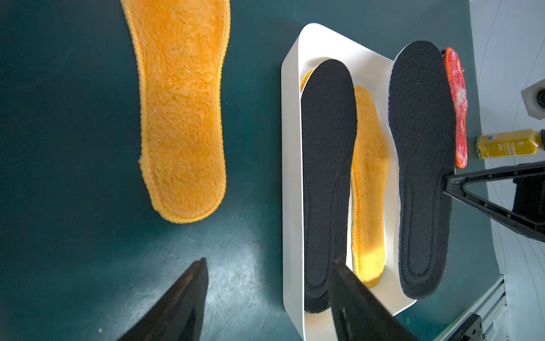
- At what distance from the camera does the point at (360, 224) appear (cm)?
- 22.7 cm.
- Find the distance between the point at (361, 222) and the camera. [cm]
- 22.8 cm.
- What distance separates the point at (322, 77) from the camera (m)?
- 0.193 m.
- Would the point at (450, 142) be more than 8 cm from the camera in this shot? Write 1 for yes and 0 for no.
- 1
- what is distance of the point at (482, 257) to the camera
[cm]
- 43.5 cm.
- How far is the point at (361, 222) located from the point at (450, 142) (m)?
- 0.117 m.
